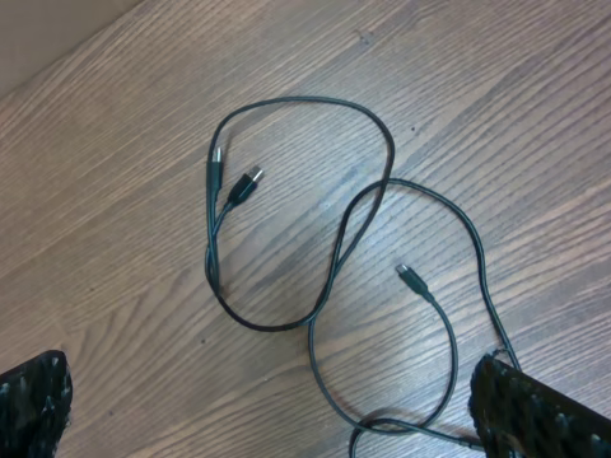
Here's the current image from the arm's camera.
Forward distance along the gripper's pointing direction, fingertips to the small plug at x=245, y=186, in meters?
0.284 meters in the pointing direction.
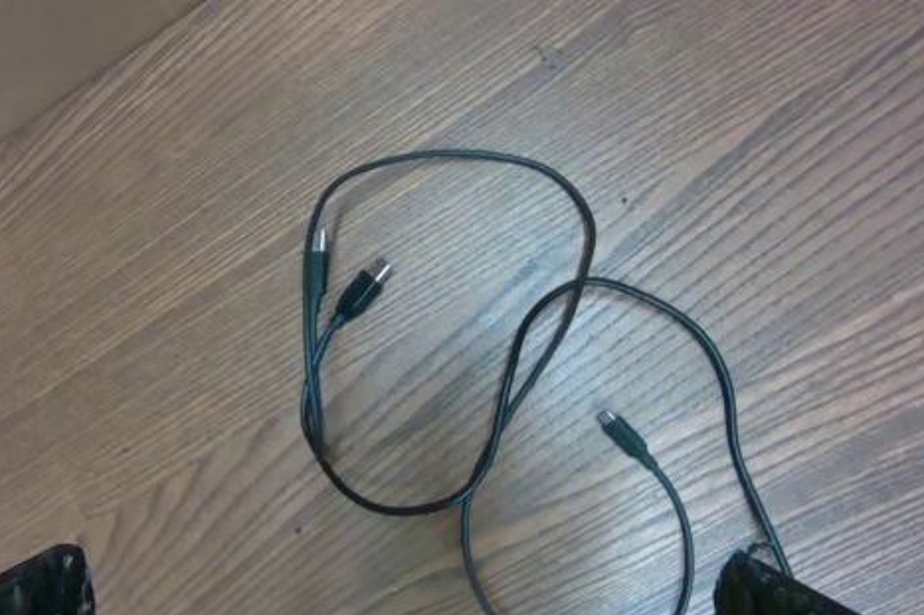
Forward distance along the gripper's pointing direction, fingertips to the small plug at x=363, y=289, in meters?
0.284 meters in the pointing direction.
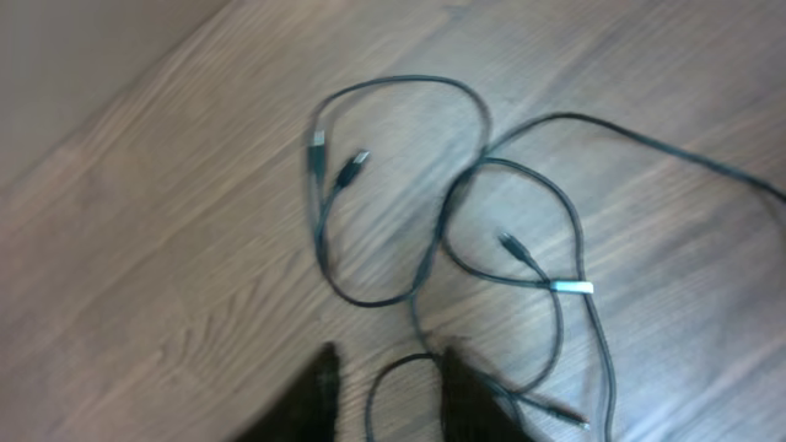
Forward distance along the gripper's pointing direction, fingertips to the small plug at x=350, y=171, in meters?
0.287 meters in the pointing direction.
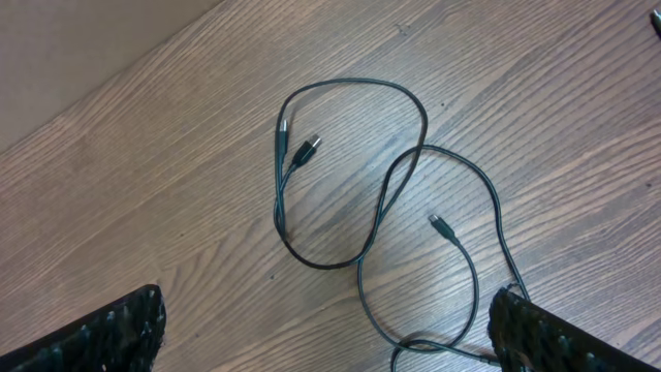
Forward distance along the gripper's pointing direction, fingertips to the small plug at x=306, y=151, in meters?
0.284 meters in the pointing direction.
